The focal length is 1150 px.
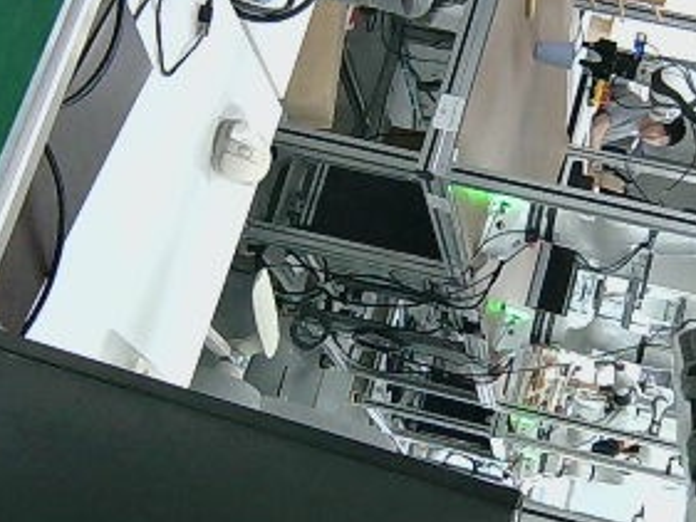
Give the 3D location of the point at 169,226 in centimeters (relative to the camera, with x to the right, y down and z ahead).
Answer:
(-16.7, -3.2, 111.6)

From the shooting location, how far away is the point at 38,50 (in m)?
0.298

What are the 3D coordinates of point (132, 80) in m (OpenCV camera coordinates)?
(-0.149, -0.126, 0.831)

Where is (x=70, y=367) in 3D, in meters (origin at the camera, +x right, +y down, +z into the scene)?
(-0.119, 0.046, 0.509)

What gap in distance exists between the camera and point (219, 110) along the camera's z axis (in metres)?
1.178

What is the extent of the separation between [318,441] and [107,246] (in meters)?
0.558

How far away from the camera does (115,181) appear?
0.985 meters

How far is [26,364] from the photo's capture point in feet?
1.692

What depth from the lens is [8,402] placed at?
53.3 centimetres

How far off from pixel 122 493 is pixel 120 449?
0.030 metres

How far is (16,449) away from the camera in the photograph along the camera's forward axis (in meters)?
0.552

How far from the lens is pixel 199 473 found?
50.9 centimetres

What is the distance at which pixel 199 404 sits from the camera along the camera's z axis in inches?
19.33

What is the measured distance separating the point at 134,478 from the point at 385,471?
5.11 inches

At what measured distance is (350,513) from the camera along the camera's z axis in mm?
487
